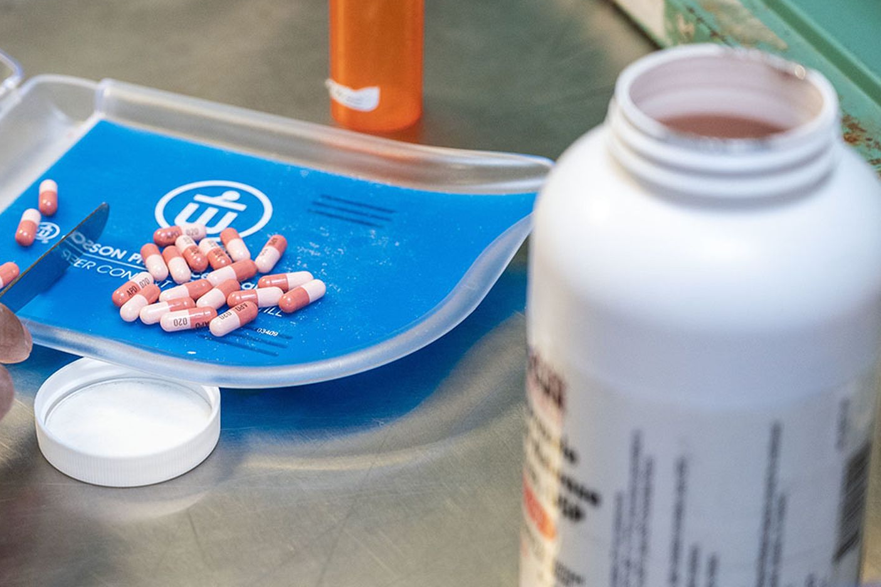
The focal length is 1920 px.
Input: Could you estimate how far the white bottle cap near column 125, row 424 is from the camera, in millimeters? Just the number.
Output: 482
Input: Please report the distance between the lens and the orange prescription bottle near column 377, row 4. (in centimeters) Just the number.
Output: 58.2
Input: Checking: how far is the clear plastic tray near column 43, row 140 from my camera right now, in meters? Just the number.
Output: 0.601
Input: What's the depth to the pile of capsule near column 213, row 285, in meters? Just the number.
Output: 0.516
